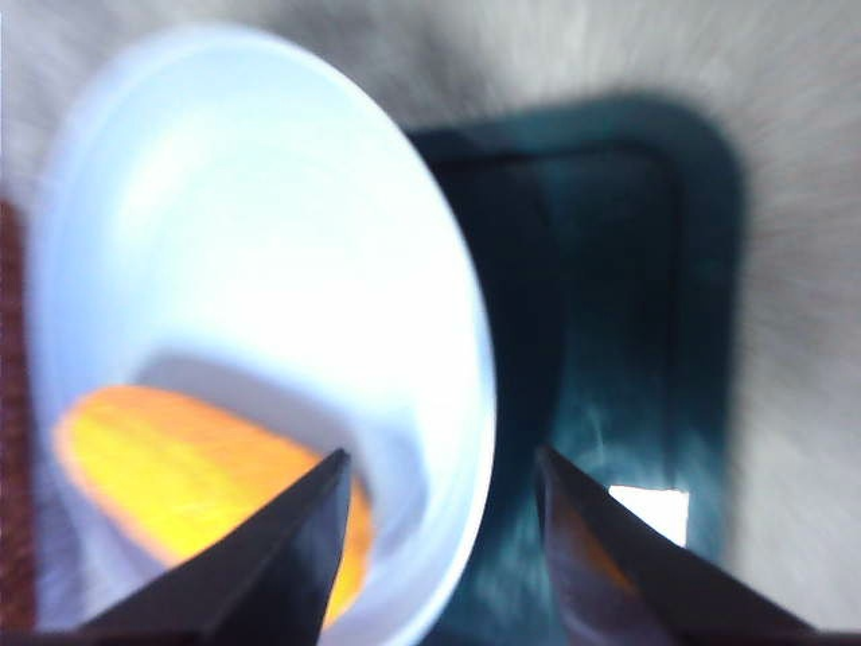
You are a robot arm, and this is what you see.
* **jaw tip to the orange-yellow ribbed corn distance:** 114 mm
